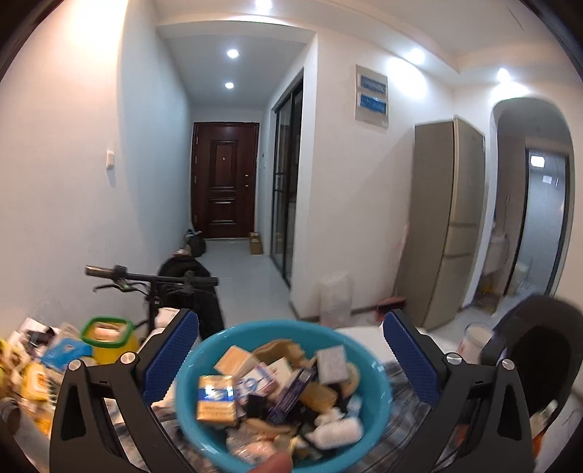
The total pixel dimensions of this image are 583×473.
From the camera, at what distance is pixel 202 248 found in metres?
3.231

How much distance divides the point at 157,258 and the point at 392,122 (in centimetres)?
239.6

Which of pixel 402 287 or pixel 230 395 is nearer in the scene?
pixel 230 395

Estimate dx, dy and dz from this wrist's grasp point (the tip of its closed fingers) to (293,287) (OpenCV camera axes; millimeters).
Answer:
(21, 338, 1824)

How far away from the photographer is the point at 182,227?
3115 mm

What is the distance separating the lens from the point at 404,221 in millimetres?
1758

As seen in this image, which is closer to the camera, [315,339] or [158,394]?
[158,394]

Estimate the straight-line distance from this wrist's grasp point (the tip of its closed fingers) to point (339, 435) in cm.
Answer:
23.0

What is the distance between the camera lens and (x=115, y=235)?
1010mm

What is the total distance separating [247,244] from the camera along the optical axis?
3.859m

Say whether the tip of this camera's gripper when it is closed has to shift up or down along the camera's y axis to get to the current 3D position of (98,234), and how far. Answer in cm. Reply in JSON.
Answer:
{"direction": "up", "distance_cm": 9.4}

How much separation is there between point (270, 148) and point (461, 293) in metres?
2.972

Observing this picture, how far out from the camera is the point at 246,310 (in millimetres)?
1951

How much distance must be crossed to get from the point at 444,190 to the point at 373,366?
1.555 m

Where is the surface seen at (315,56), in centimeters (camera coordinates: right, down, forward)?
(18.1, -143.6, 123.7)

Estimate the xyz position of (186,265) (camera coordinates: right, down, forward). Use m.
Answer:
(-0.536, 0.099, 1.054)

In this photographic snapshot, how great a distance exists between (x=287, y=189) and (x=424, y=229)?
151.7 centimetres

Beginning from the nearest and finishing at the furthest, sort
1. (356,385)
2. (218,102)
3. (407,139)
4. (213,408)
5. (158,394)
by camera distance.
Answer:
(158,394) < (213,408) < (356,385) < (407,139) < (218,102)

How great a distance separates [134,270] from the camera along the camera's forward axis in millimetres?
1279

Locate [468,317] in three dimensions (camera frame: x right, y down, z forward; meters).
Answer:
(1.863, 0.753, 1.712)

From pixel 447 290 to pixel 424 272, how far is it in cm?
28.3

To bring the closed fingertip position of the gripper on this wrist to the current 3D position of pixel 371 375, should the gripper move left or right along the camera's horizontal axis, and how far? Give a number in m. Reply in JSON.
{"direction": "right", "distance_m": 0.141}

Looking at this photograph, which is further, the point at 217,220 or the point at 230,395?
the point at 217,220

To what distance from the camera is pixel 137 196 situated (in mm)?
1345

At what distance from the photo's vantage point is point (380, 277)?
72.89 inches

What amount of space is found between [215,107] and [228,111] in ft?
0.803

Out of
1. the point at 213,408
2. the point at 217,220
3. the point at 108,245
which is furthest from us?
the point at 217,220
